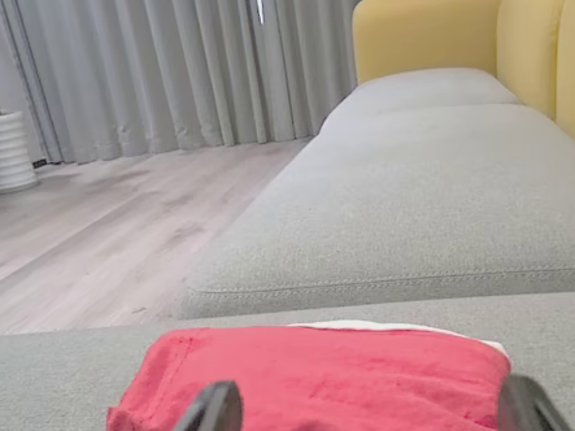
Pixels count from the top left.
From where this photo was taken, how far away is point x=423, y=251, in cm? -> From the viewpoint of this photo, point x=423, y=251 is 65.9 cm away.
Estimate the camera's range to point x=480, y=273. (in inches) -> The camera is separated from point x=480, y=273 by 24.5 in.
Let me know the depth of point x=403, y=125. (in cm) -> The estimated depth of point x=403, y=125 from the camera is 131.6 cm.
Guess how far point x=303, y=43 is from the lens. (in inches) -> The distance from the camera to point x=303, y=43 is 147.2 in.
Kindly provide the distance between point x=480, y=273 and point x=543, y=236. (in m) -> Measured in 3D, the distance from point x=480, y=273 to point x=543, y=236 is 0.084 m.
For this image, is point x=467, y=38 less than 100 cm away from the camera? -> No.
